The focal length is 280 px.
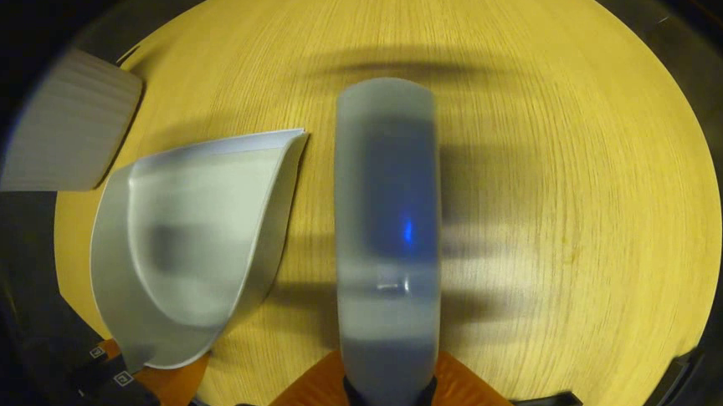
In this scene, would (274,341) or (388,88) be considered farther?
(274,341)

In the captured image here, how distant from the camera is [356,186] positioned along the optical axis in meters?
0.096

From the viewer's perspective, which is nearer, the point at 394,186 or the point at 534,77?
the point at 394,186

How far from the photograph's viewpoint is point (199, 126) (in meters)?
0.186

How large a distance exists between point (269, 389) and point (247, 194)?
16.5cm

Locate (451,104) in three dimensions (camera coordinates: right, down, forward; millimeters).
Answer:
(52, -70, 148)

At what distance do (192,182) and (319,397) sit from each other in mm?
183

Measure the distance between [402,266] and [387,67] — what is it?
147 mm

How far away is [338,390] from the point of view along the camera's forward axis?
0.085 metres

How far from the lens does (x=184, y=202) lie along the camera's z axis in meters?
0.174

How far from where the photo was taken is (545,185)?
129mm

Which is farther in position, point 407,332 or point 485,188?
point 485,188

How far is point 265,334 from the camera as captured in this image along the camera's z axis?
15.3 centimetres

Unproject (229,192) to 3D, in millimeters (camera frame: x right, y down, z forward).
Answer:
(-87, -11, 164)

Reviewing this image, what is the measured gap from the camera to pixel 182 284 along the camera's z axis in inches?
6.29

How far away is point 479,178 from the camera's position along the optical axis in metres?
0.138

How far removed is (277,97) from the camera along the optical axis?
173mm

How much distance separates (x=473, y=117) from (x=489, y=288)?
0.113m

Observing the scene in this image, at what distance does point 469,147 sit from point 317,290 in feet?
0.420

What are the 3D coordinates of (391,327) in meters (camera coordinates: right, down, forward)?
(0.010, 0.050, 0.086)

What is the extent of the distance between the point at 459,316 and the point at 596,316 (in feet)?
0.316
